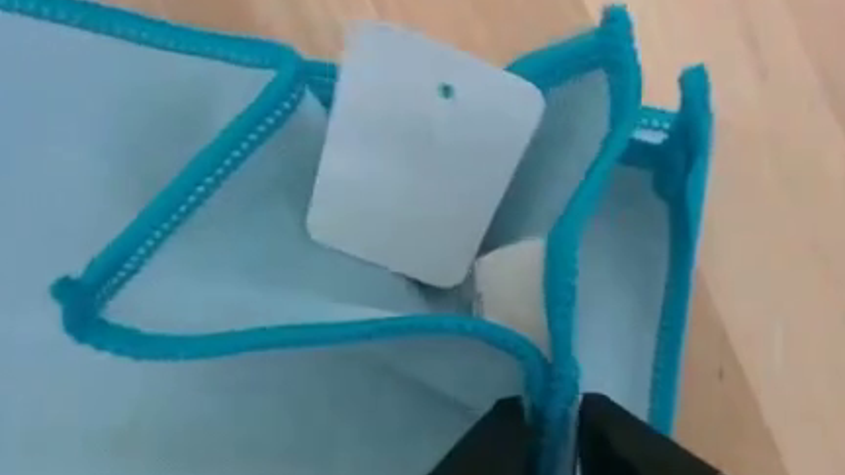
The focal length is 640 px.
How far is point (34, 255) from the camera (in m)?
0.135
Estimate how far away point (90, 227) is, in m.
0.135
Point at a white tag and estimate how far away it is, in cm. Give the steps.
Pixel: (423, 149)
Endpoints: (330, 123), (505, 190)
Span in the image = √((505 - 330)² + (190 - 123)²) = 187 px
True span ≈ 3.5 cm
Depth = focal length × true span / span in the image = 640 × 3.5 / 187 = 12.0 cm
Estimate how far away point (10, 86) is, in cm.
13.4
